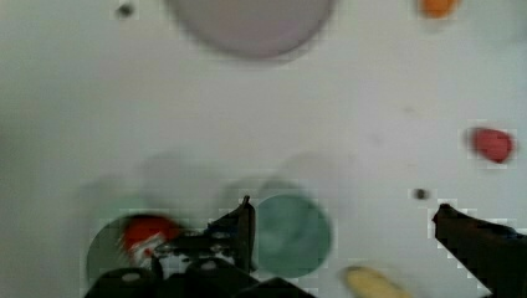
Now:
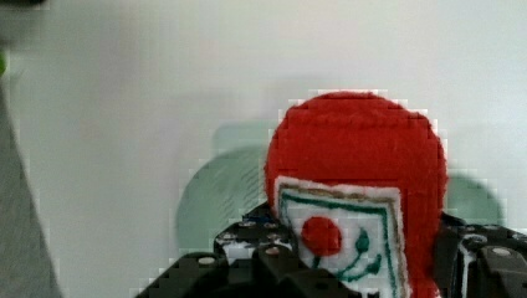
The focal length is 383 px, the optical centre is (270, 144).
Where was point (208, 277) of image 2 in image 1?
on the gripper
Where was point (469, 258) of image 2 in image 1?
on the gripper
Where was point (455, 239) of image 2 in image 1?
on the gripper
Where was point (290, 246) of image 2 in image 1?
on the gripper
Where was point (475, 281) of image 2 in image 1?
on the gripper
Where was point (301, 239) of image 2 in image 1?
moved
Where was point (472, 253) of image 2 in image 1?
on the gripper
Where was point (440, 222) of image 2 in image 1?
on the gripper
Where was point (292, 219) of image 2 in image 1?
moved
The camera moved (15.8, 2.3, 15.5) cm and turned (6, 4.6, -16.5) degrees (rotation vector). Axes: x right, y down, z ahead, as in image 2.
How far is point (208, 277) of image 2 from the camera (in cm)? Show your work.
Match in image 1: it moves with the camera, so can't triangulate
Depth by eye: about 9.7 cm
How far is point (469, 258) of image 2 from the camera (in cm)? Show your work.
Match in image 1: it moves with the camera, so can't triangulate
Depth by eye: about 11.6 cm
